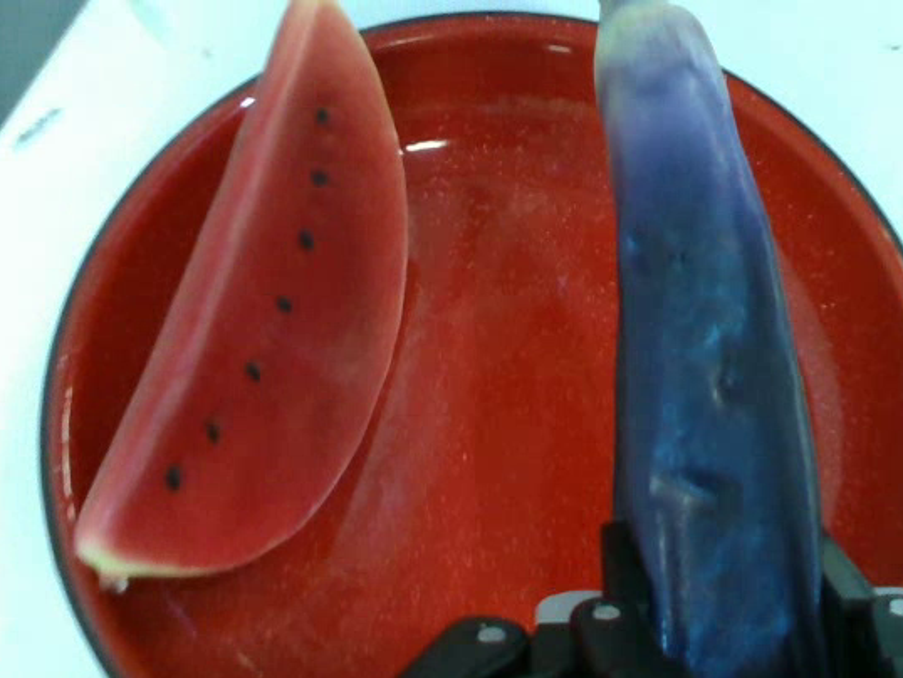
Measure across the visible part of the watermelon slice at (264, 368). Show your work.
Physical span ~ 14.1 cm
Opposite edges: (180, 574), (380, 88)
Span in the image = sqrt((380 - 180)**2 + (574 - 88)**2) = 526 px
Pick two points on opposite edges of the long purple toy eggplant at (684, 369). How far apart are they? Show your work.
Physical span ~ 2.8 cm
Opposite edges: (618, 373), (795, 363)
Span in the image = sqrt((795 - 618)**2 + (373 - 363)**2) = 177 px
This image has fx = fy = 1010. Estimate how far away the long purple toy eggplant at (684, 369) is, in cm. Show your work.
Distance from the camera = focal length * physical span / span in the image = 1010 * 2.8 / 177 = 16.0 cm
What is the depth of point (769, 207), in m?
0.309
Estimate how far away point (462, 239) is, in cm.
32.3
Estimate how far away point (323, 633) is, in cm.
28.6
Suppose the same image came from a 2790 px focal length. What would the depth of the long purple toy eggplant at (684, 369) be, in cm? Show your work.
Distance from the camera = focal length * physical span / span in the image = 2790 * 2.8 / 177 = 44.1 cm
